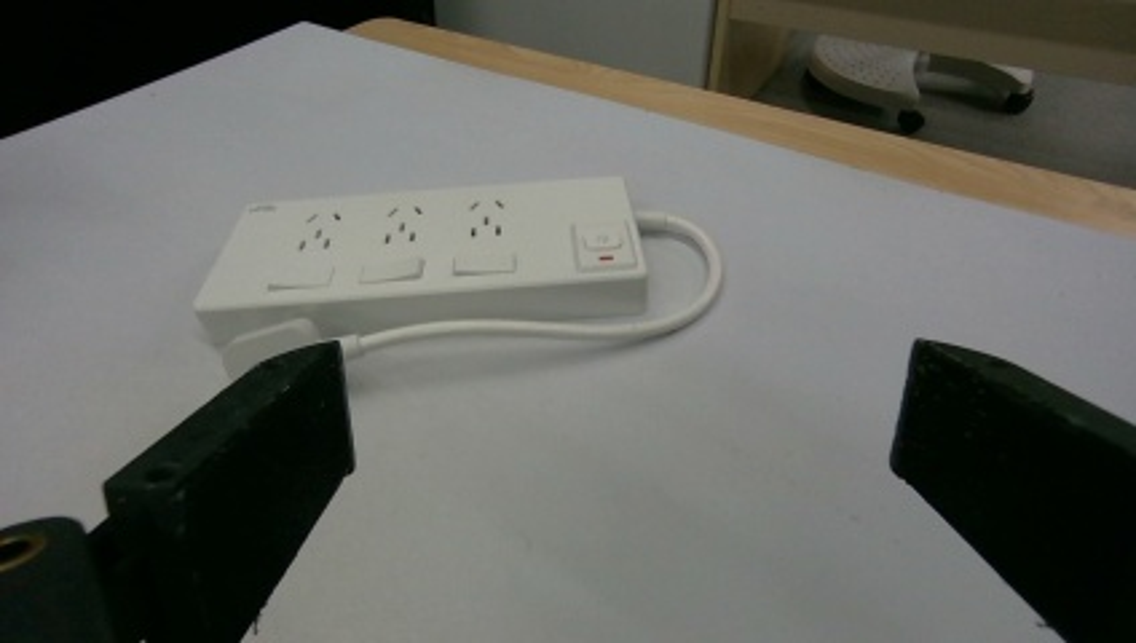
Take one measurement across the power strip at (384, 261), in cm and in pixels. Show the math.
Real size: about 20.9 cm
Edge pixels: (210, 274), (638, 244)
Size in the image = sqrt((638 - 210)^2 + (274 - 244)^2) = 429 px
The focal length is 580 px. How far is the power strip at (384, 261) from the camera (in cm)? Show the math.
Distance = focal length * real size / size in the image = 580 * 20.9 / 429 = 28.3 cm
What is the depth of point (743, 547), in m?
0.203
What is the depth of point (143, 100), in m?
0.484
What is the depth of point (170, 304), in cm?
30.4
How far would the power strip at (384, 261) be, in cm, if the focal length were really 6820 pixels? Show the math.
Distance = focal length * real size / size in the image = 6820 * 20.9 / 429 = 332.3 cm
